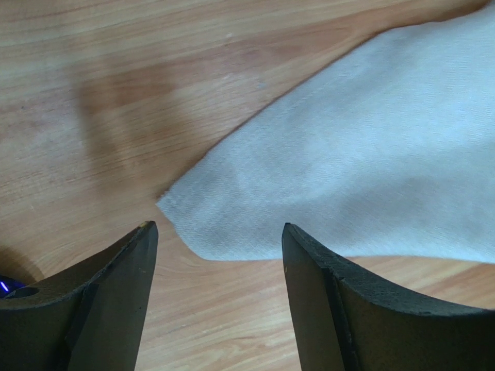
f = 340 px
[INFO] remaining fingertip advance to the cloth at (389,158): 0.064 metres
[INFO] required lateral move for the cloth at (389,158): right
